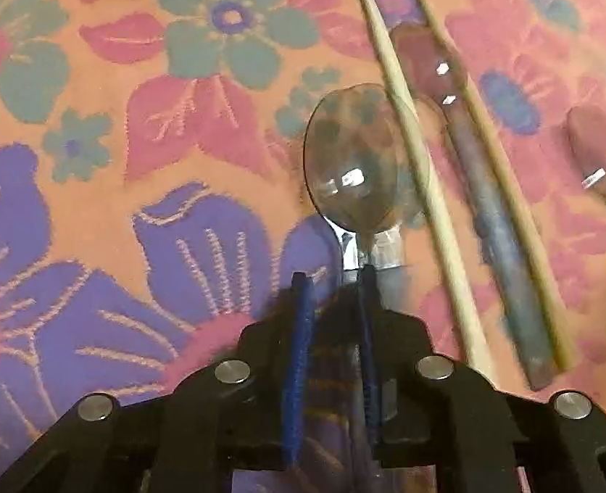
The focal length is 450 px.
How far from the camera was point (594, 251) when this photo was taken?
0.166 meters

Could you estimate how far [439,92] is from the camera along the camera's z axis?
0.580ft

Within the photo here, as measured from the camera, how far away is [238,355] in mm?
90

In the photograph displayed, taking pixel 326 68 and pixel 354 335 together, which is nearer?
pixel 354 335

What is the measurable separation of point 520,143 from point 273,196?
11.5 centimetres

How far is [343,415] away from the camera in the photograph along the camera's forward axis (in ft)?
0.407

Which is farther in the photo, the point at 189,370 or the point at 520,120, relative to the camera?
the point at 520,120

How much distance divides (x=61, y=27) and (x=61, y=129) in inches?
2.12

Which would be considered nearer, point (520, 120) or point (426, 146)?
point (426, 146)

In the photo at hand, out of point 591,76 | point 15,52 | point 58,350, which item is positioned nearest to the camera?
point 58,350

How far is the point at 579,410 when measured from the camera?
0.065m

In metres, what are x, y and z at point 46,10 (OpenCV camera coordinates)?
(-0.116, -0.097, 0.150)

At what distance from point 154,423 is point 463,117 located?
0.538ft

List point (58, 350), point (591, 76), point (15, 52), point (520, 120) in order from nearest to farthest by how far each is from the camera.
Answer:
point (58, 350)
point (15, 52)
point (520, 120)
point (591, 76)

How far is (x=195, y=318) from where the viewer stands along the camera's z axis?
0.125m

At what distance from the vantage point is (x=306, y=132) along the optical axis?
0.154 metres

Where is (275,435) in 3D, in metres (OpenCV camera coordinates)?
(-0.005, 0.033, 0.072)

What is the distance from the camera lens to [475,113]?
0.174 meters

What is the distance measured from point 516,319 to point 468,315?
2.3 cm

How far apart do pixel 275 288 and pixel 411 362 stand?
5.8 centimetres

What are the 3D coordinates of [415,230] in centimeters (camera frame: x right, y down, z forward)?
(3.9, -0.5, 15.0)

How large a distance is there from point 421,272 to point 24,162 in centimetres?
14.0

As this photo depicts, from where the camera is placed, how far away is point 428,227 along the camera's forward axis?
0.498 feet
